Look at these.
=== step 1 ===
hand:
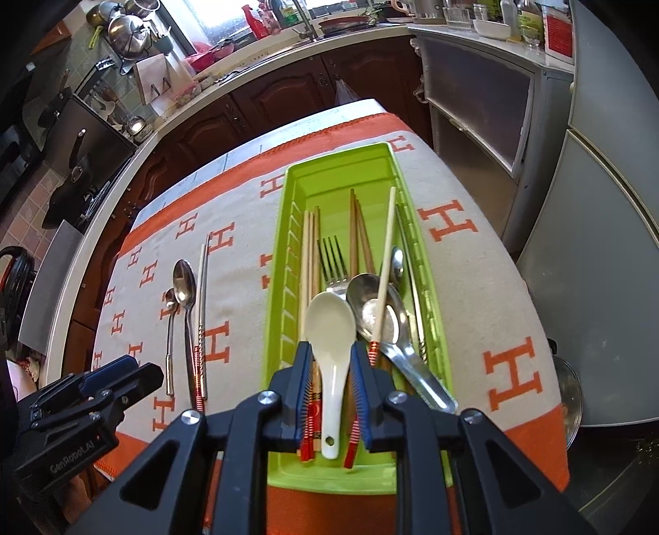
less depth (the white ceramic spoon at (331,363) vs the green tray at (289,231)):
the white ceramic spoon
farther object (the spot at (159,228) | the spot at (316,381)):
the spot at (159,228)
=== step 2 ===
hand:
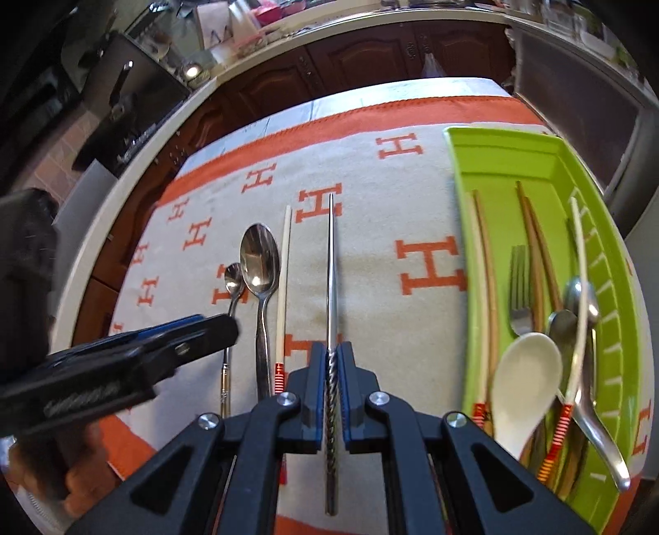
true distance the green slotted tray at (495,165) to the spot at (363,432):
221 mm
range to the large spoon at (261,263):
199 mm
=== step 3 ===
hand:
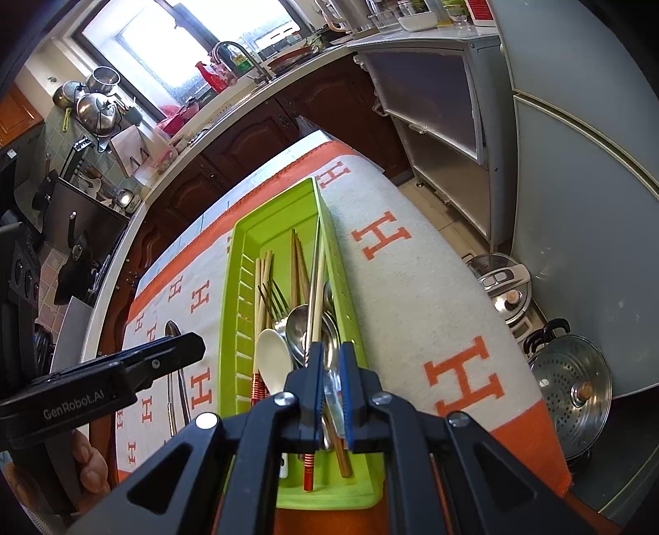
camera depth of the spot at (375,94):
792 mm
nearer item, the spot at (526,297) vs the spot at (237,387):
the spot at (237,387)
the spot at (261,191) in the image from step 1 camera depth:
335 mm
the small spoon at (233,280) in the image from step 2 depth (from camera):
216 mm
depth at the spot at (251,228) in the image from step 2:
210 mm
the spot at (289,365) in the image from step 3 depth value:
187 mm
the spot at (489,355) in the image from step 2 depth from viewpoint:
122 mm
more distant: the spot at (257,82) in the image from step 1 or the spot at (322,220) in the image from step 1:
the spot at (257,82) in the image from step 1
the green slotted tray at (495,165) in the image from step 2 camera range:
165 mm
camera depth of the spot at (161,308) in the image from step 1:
295 mm
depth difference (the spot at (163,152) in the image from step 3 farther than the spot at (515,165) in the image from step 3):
625 mm
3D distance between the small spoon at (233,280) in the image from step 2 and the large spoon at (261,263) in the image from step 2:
38 mm
